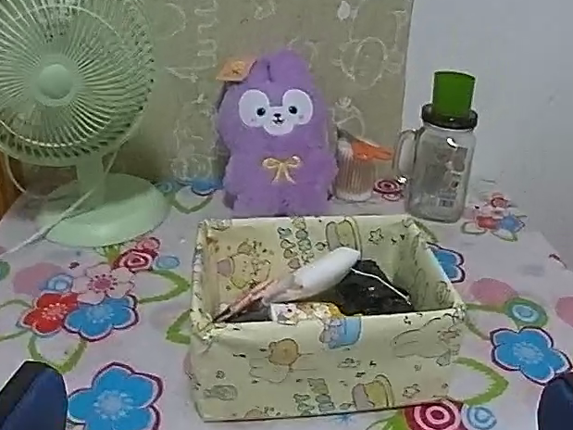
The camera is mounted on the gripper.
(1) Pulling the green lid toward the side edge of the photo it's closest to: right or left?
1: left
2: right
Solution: 2: right
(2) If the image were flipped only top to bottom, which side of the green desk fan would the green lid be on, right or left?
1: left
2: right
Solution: 2: right
